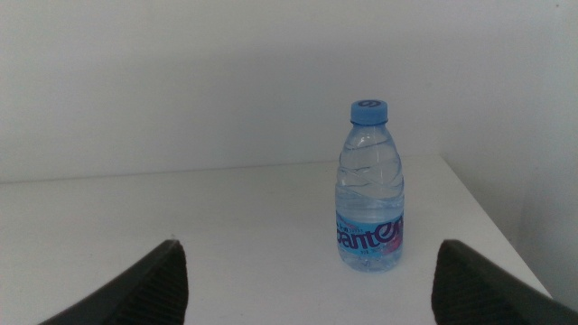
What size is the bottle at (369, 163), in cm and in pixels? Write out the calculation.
True size ≈ 16.7 cm
Edges: (369, 100), (369, 271)
Size in pixels = 271 − 100 = 171 px
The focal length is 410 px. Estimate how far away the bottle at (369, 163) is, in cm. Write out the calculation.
Depth = focal length × true size ÷ size in pixels = 410 × 16.7 ÷ 171 = 40.0 cm
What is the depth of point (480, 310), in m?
0.093
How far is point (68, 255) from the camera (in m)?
0.463
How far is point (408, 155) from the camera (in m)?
0.660
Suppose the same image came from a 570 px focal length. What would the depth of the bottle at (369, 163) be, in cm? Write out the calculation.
Depth = focal length × true size ÷ size in pixels = 570 × 16.7 ÷ 171 = 55.7 cm
